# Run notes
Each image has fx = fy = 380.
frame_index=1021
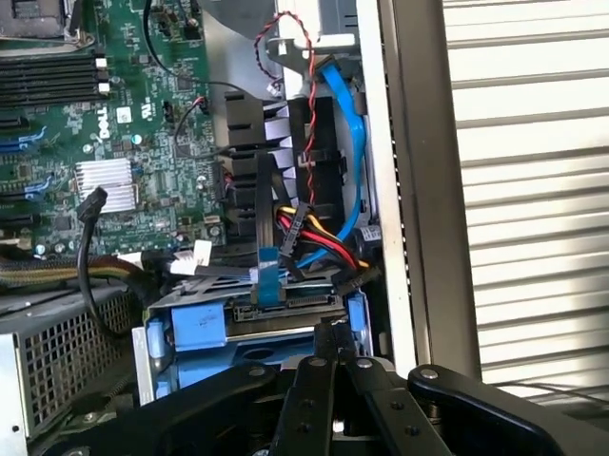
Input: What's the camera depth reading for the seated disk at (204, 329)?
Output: 19.4 cm.
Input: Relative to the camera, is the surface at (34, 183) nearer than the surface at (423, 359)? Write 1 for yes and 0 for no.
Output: 0
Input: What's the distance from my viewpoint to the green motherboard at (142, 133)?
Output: 32.6 cm.
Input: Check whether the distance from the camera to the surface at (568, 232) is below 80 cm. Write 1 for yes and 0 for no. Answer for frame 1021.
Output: 1
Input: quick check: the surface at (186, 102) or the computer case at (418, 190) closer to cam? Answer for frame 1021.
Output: The computer case at (418, 190).
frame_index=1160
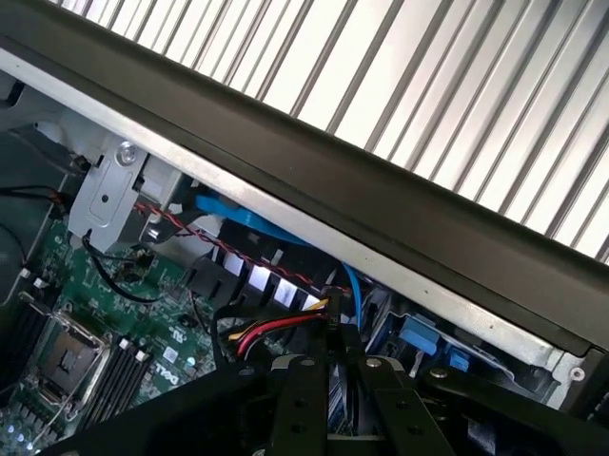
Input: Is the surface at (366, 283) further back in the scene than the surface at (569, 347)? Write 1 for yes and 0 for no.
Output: 1
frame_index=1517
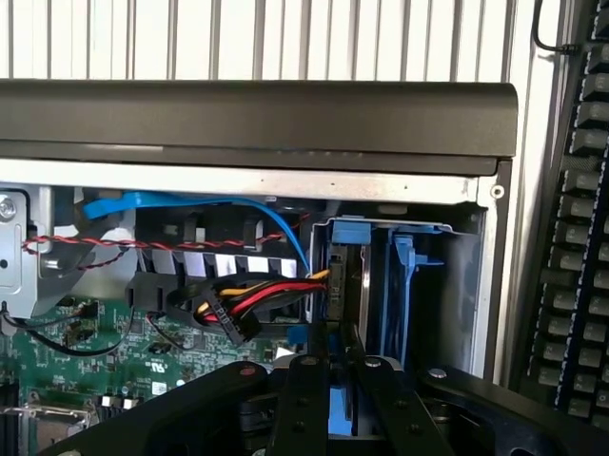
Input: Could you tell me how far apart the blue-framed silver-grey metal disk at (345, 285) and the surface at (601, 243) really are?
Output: 21.5 cm.
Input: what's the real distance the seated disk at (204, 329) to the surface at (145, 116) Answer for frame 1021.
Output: 21.9 cm.
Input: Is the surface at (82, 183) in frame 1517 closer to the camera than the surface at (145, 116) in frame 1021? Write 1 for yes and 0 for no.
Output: 1
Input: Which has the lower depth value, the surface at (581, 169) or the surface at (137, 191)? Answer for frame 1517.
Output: The surface at (137, 191).
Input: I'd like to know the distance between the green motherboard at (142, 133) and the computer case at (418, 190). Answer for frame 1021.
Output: 25.1 cm.
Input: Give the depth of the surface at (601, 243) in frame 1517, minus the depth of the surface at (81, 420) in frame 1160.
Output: -10.8 cm.
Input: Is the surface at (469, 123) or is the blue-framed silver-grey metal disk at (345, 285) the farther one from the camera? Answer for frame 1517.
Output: The blue-framed silver-grey metal disk at (345, 285).
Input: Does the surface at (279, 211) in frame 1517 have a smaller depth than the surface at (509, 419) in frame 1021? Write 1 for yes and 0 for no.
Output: 0
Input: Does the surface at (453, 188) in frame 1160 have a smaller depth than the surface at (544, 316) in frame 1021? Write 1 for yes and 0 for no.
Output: 1
